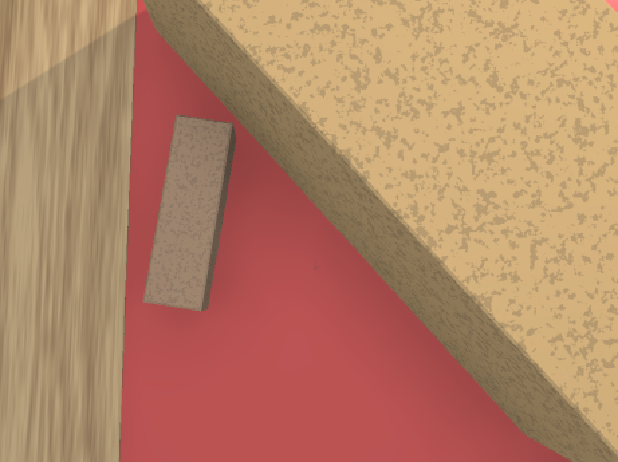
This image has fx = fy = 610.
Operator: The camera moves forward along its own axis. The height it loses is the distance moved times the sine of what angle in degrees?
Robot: 83
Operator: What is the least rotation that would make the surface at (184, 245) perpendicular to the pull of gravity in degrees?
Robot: 0
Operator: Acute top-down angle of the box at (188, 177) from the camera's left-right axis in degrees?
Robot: 82
